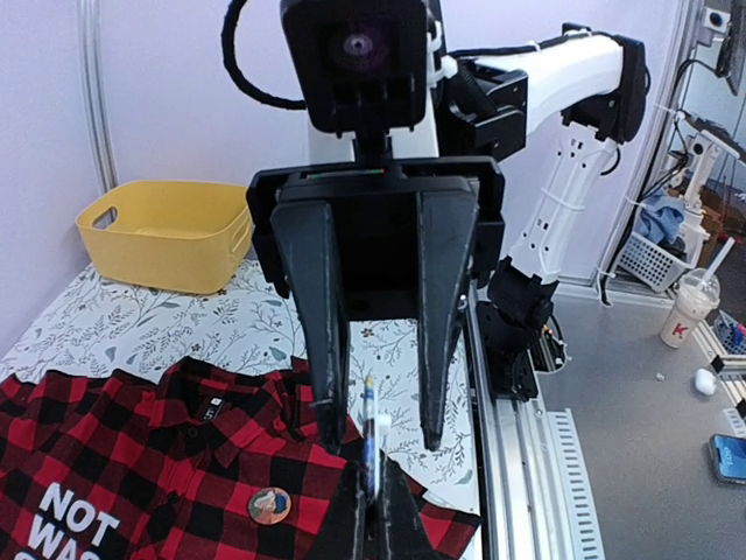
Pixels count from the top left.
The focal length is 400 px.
Query: A hand reaching in from which edge of the photo is less likely to knock the shirt at (x=122, y=467), right or left?
Result: Right
Query: Should a stitched panorama frame go on the right or left edge to reveal more space on the side of the gripper opposite the round badge?
Result: Right
